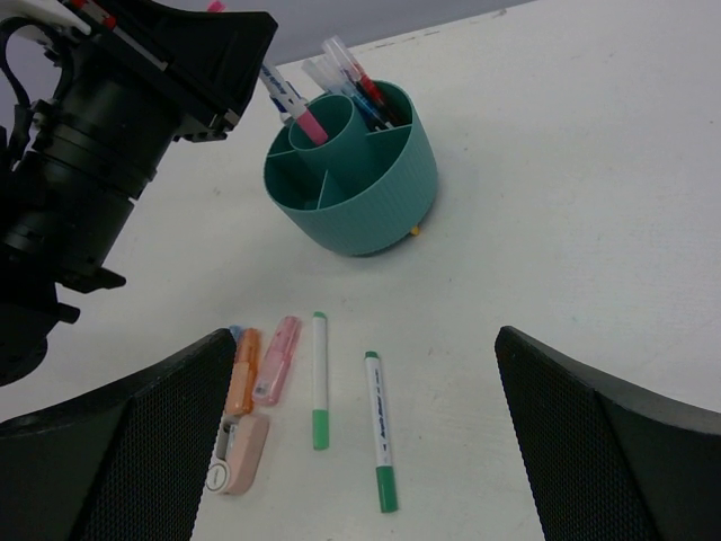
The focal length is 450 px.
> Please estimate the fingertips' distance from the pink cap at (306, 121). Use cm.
26.5
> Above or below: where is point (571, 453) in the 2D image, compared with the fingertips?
Below.
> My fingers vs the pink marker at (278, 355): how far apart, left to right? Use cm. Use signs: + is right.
-8.2
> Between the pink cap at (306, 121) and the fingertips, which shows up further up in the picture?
The pink cap at (306, 121).
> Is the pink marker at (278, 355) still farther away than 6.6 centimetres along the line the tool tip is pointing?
Yes.
